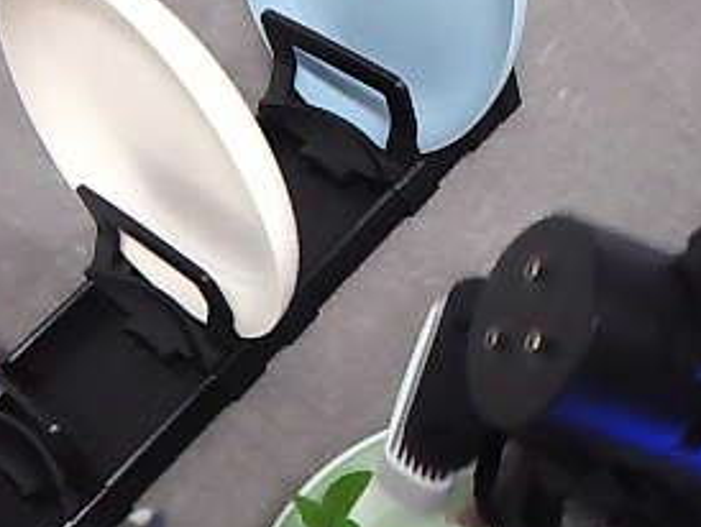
plate rack visible?
=> yes
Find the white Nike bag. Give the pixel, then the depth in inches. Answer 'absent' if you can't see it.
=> absent
